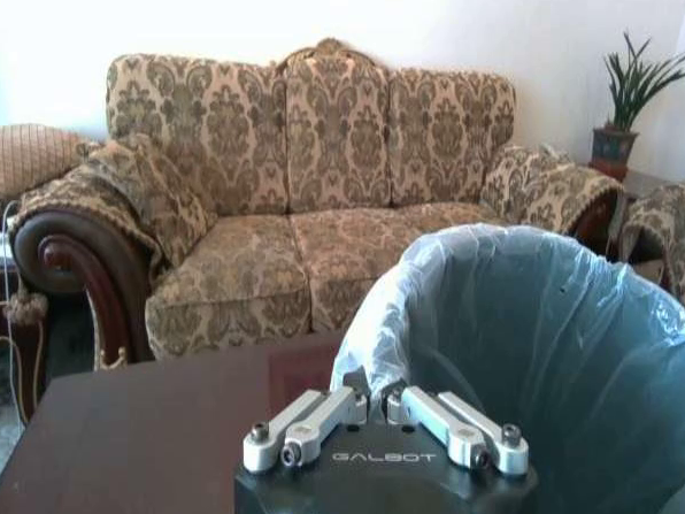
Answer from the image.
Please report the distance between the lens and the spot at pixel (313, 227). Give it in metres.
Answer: 1.6
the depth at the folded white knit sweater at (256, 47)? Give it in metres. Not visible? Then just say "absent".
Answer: absent
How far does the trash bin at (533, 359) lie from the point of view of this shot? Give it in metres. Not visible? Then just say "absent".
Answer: 0.3
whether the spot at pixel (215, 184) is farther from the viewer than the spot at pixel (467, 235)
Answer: Yes
